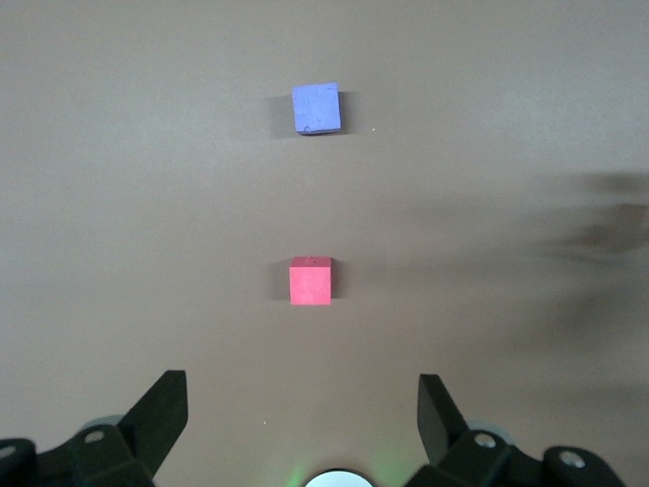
The gripper's remaining advance to be level with the red-pink block is 40.8 cm.
